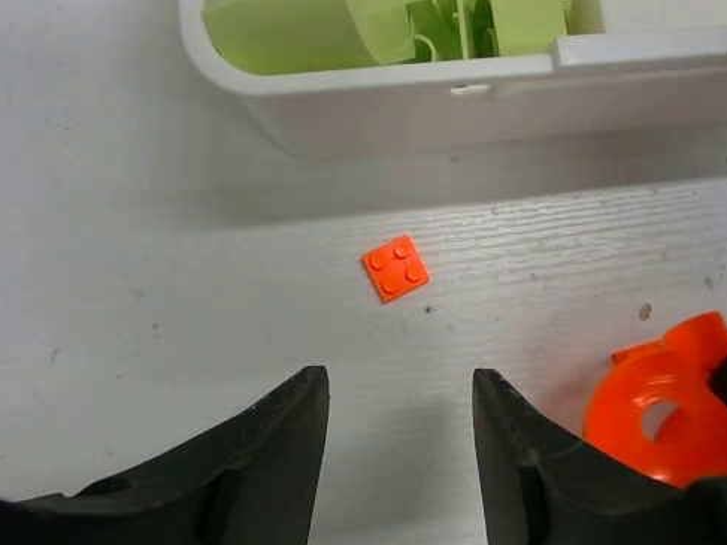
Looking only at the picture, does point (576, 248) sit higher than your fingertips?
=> yes
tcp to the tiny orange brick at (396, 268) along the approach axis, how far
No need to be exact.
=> 0.04 meters
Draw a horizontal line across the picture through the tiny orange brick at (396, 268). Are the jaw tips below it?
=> yes
